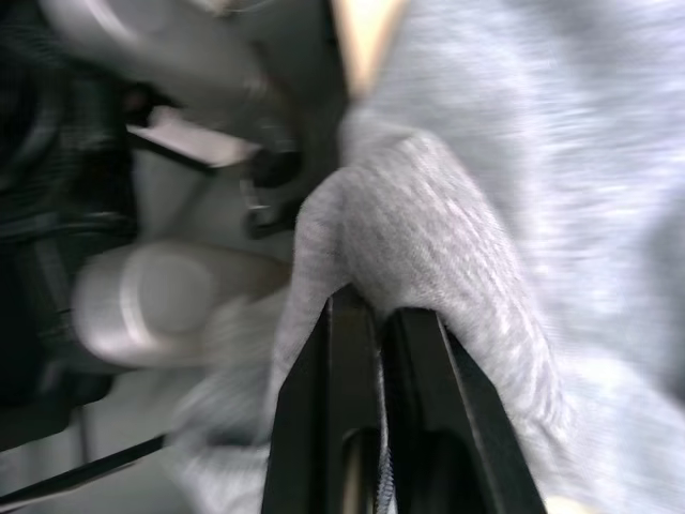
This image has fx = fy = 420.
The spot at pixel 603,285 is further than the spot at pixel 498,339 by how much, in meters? 0.037 m
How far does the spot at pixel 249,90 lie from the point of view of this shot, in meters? 0.471 m
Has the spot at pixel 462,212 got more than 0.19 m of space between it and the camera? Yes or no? no
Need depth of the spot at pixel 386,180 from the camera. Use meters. 0.081 m
